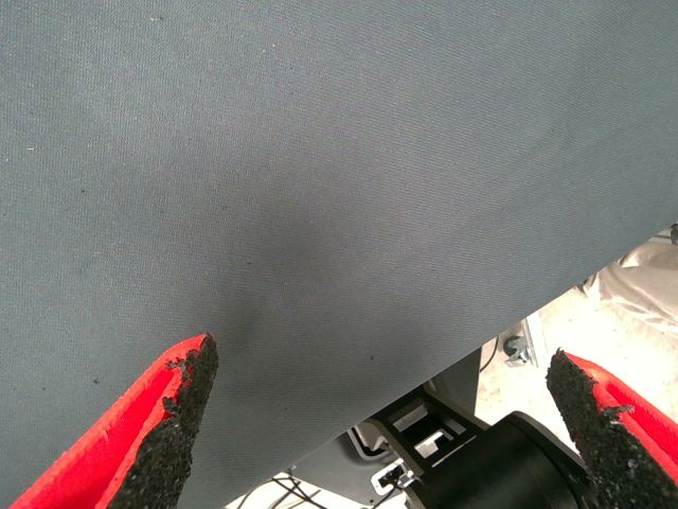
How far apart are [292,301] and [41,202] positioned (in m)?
0.096

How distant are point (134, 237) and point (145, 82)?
0.054 metres

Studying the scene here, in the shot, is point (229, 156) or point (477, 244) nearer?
point (229, 156)

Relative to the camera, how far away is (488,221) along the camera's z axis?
0.200 meters

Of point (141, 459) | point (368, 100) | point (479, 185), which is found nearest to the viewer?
point (141, 459)

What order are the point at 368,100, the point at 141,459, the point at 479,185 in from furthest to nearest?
1. the point at 479,185
2. the point at 368,100
3. the point at 141,459

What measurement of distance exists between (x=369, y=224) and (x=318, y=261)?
2.7 cm

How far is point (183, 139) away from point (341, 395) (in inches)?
5.02

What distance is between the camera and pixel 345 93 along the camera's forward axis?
165 mm

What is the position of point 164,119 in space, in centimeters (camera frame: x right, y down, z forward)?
(-6.5, -5.0, 14.6)

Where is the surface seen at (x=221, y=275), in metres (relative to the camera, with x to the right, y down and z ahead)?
(-0.049, 0.006, 0.163)

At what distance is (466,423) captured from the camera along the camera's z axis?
57.2 cm

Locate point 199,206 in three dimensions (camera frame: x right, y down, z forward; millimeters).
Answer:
(-55, -20, 155)

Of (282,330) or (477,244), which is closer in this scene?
(282,330)

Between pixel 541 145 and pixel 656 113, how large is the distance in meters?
0.079

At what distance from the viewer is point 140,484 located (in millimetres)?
64

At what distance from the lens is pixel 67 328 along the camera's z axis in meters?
0.148

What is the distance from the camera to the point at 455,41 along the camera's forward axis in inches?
6.94

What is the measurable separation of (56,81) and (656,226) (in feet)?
0.976

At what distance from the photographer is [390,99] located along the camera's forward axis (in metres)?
0.172

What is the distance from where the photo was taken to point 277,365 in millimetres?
177

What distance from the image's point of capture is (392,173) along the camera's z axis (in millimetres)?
179

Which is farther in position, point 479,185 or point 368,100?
point 479,185
